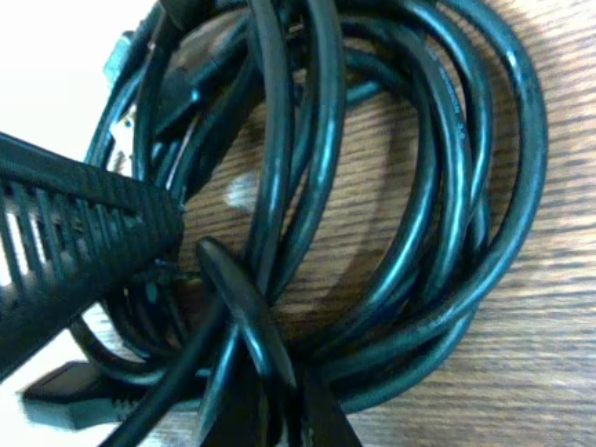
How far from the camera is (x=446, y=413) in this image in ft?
0.329

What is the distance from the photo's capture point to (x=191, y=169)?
0.441 feet

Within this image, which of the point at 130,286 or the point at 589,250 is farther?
the point at 130,286

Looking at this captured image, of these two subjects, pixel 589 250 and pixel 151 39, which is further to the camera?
pixel 151 39

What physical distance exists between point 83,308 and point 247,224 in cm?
5.1

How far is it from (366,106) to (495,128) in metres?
0.034

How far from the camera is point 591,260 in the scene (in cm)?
9.3

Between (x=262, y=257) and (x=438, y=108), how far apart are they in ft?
0.164

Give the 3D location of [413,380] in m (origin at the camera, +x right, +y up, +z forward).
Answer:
(0.025, -0.034, 0.097)

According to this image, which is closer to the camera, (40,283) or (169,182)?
(40,283)

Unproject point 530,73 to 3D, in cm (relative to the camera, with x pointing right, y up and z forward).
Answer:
(4.9, 3.2, 9.5)

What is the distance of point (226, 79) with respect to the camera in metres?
0.127

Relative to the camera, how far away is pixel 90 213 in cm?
11.0

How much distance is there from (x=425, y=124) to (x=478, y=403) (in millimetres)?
62

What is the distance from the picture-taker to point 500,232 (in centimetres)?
9.3

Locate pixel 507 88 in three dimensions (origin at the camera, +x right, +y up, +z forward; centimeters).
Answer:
(4.9, 3.2, 10.5)

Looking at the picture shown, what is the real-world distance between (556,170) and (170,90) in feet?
0.340

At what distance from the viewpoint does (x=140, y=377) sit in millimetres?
124

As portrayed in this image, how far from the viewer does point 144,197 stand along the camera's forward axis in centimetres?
12.6

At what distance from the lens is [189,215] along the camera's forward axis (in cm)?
14.7

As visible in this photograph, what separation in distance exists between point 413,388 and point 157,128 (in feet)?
0.333
